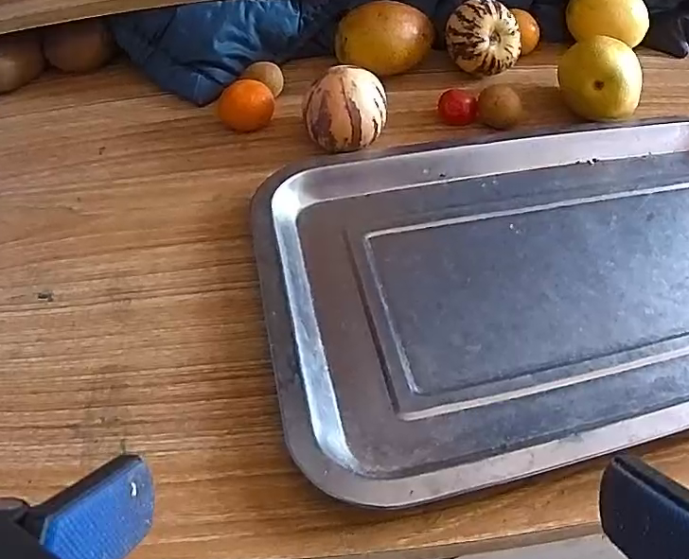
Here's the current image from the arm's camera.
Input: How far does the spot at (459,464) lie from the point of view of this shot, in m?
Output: 0.244 m
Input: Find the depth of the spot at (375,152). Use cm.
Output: 37.8 cm
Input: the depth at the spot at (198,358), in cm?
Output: 30.2 cm
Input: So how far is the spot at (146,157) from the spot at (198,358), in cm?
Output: 16.5 cm
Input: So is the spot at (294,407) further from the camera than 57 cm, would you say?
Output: No
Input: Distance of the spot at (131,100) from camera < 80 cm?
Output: Yes
